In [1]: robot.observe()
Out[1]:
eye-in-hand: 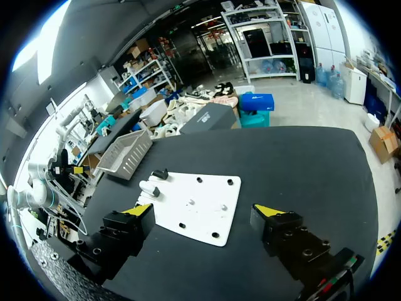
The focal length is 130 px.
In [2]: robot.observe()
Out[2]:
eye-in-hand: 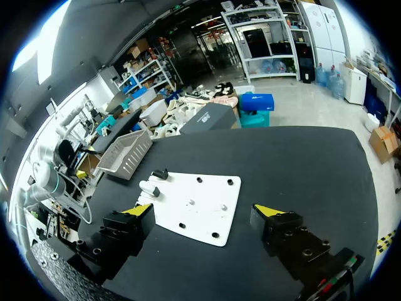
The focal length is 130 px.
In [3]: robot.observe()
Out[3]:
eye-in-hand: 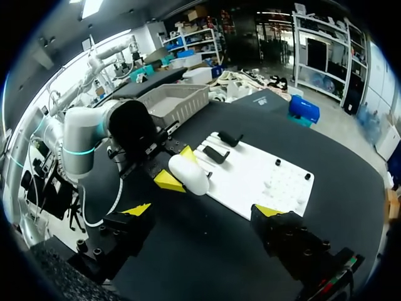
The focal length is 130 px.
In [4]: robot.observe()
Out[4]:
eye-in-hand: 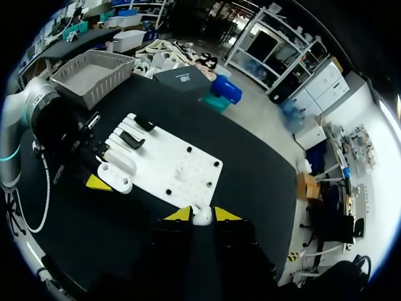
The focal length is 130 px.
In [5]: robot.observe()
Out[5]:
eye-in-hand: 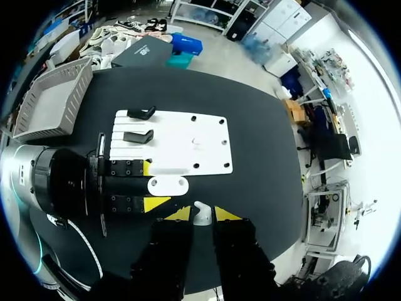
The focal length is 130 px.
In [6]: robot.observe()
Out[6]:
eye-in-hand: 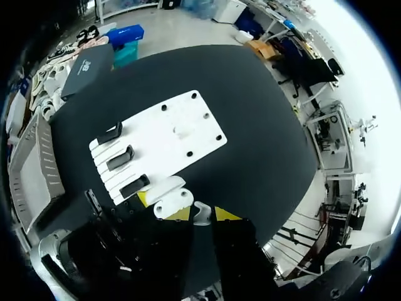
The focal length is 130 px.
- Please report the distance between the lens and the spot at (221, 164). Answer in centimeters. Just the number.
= 31.3
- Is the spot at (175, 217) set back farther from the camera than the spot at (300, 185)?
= No.
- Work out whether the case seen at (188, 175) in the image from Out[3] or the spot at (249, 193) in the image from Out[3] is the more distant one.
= spot at (249, 193) in the image from Out[3]
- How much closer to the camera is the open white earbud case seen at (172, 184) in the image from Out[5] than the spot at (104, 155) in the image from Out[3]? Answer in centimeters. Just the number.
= 32.2
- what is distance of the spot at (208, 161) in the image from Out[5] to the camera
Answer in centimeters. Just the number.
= 32.0
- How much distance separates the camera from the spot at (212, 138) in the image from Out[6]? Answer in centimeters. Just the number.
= 30.6
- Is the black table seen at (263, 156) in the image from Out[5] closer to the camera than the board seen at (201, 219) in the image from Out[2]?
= No.
